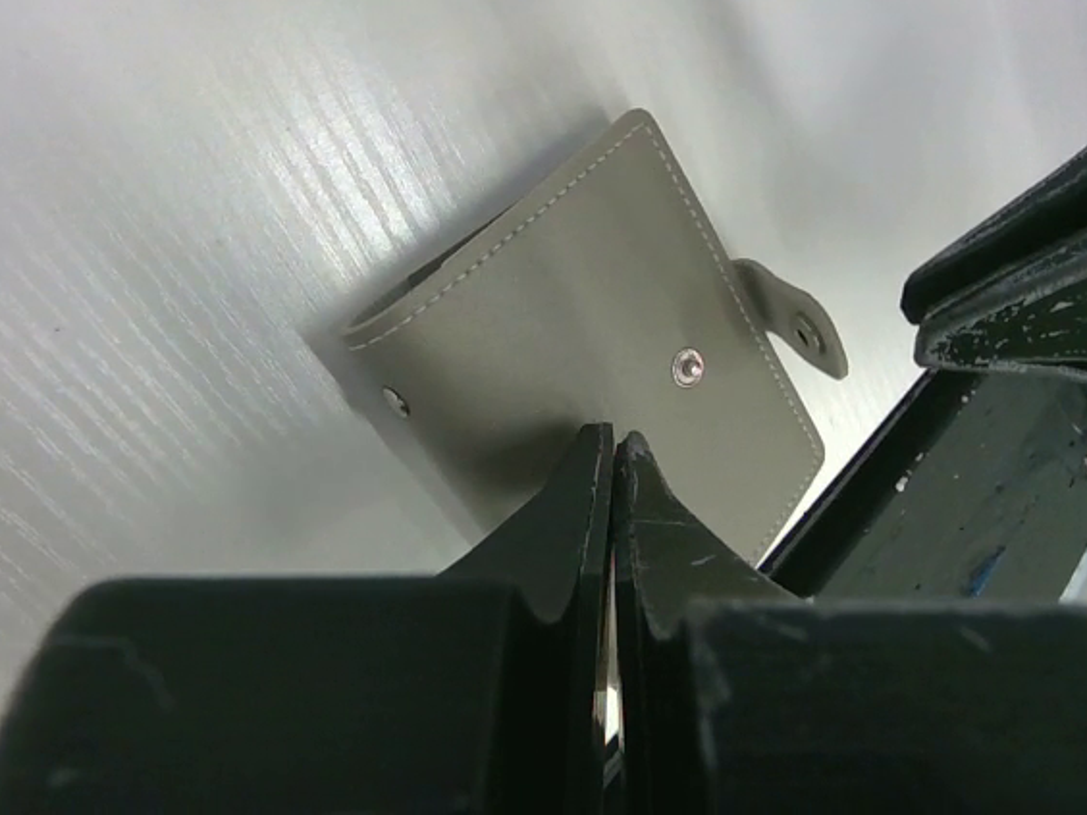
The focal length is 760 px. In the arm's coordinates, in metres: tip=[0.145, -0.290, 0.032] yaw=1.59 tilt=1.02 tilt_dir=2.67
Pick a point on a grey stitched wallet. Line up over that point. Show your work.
Grey stitched wallet: at (550, 328)
Spot straight below the gripper: (555, 440)
Gap right in the picture ≈ -0.012 m
Gap up in the picture ≈ 0.024 m
Picture right, in the arm's axes = (cos(yaw), sin(yaw)) = (cos(1.59), sin(1.59)) = (-0.019, 1.000)
Picture up, in the arm's axes = (-sin(yaw), cos(yaw)) = (-1.000, -0.019)
Move = gap right × picture right + gap up × picture up = -0.012 × (-0.019, 1.000) + 0.024 × (-1.000, -0.019) = (-0.024, -0.012) m
New position = tip + move = (0.145, -0.290) + (-0.024, -0.012) = (0.121, -0.302) m
Distance to move = √((-0.024)² + (-0.012)²) = 0.027 m
Lined up already (within 0.02 m)? 0.027 ≥ 0.02, so no
